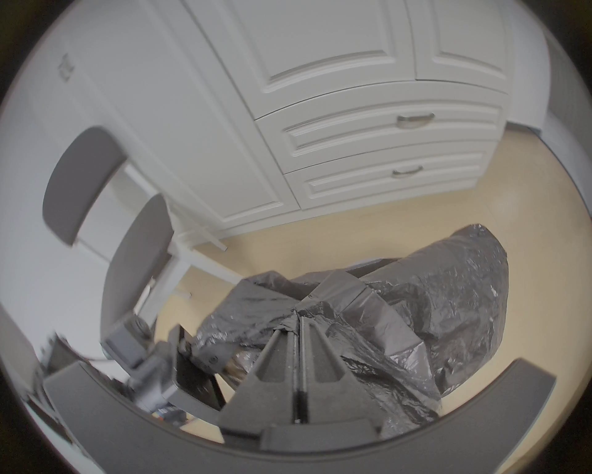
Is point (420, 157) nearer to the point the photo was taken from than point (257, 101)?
No
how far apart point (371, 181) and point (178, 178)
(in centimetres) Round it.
66 centimetres
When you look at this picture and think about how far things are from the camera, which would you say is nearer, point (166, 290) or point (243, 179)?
Point (166, 290)
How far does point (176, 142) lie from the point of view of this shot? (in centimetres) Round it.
35 centimetres
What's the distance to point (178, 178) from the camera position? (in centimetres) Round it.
46 centimetres
